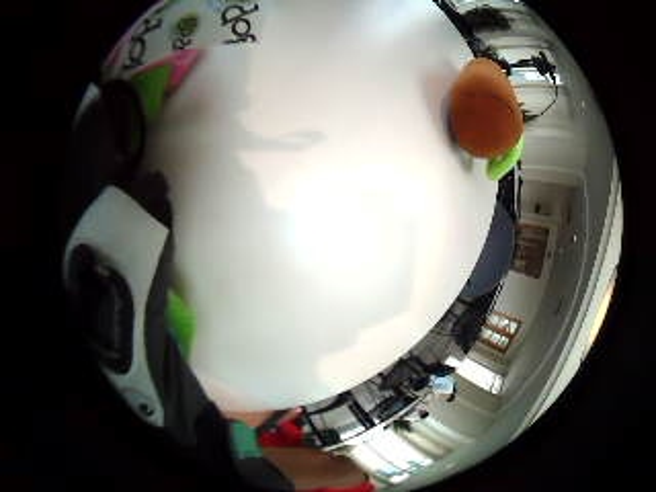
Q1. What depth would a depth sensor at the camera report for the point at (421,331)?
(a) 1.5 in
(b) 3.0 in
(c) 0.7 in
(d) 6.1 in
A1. (d)

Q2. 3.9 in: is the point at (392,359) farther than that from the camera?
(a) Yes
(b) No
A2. (a)

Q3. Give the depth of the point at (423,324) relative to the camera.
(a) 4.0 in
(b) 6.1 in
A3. (b)

